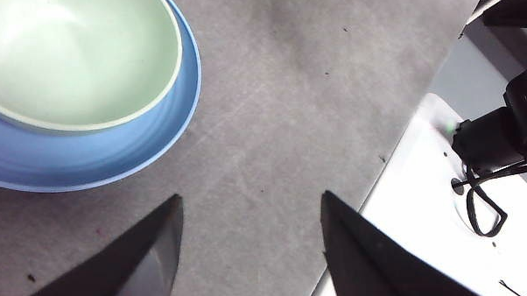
Looking at this wrist camera image, in which direction, left or right, would the blue plate at pixel (12, 157) have to be shifted to sit in line with the gripper?
[1] right
[2] left
Answer:
[1] right
Determine whether a 37 centimeters forward translation of the gripper leaves the fingertips short of the point level with the green bowl at pixel (74, 38).
[1] Yes
[2] No
Answer:
[2] No
Should the green bowl at pixel (74, 38) go down or up in the frame in order to reach the blue plate at pixel (12, 157)?
[1] up
[2] down
Answer:
[2] down
gripper left of the green bowl at pixel (74, 38)?
[1] Yes
[2] No
Answer:
[2] No
